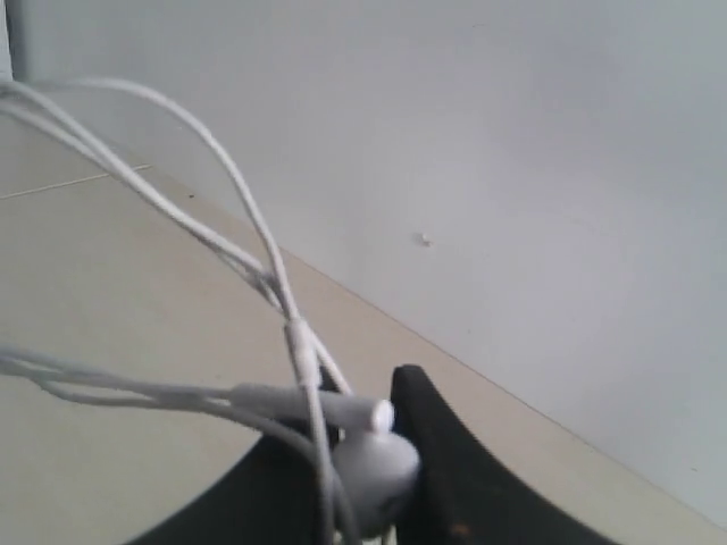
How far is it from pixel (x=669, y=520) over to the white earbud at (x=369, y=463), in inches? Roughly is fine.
23 in
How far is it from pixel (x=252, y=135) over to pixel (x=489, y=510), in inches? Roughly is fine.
29 in
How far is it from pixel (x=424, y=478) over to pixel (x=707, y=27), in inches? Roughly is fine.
18 in
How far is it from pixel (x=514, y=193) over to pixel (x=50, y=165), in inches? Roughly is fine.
29 in
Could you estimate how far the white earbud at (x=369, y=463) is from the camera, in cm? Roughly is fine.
9 cm
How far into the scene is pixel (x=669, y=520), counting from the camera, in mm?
536 mm
